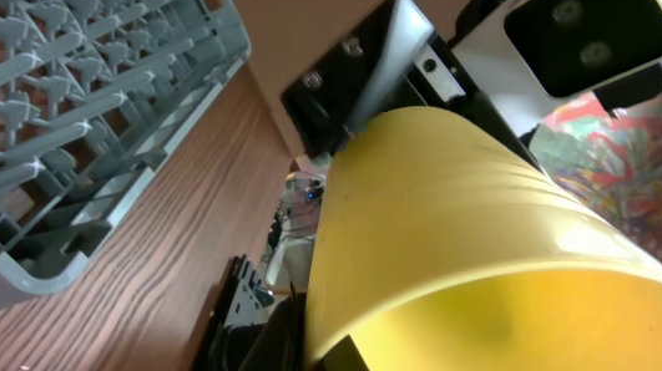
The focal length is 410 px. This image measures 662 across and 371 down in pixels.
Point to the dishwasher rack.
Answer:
(46, 102)

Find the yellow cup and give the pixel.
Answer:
[458, 227]

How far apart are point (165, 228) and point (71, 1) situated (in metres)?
0.256

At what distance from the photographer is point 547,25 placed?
0.154m

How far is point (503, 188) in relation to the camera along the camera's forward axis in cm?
8.5

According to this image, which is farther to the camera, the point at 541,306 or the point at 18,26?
the point at 18,26

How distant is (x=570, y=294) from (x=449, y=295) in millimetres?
35

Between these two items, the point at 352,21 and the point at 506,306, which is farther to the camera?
the point at 352,21

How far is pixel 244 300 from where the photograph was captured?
0.528 m

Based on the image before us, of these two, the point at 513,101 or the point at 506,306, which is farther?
the point at 513,101

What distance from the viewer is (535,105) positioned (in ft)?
0.560

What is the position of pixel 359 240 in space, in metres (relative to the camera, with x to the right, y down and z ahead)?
(0.006, 0.012, 0.087)

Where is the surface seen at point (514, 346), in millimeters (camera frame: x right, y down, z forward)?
(51, 45, 116)

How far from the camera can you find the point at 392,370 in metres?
0.123

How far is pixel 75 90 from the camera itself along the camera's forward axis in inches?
14.24

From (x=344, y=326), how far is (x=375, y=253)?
1.6 centimetres

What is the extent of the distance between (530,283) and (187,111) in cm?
37.2

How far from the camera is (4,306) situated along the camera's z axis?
0.211 meters

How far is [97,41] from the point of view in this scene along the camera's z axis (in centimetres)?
42.1
